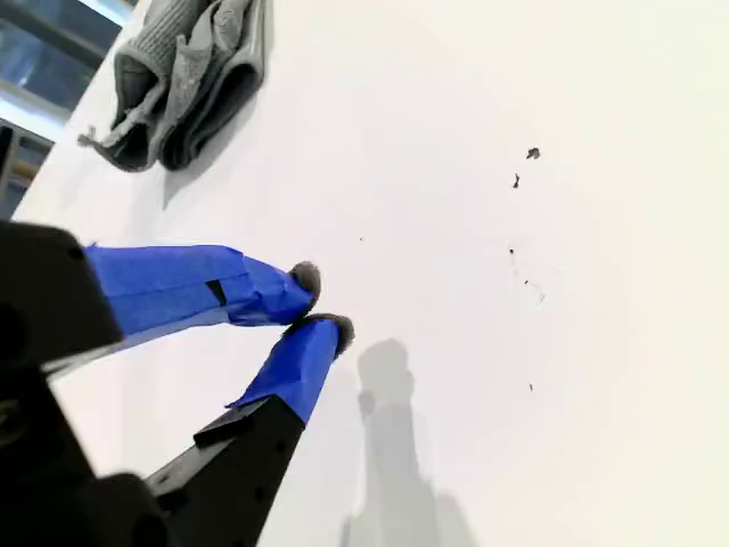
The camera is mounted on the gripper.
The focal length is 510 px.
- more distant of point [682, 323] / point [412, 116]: point [412, 116]
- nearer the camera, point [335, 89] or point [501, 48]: point [501, 48]
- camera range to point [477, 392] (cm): 13.3
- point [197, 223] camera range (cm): 27.6
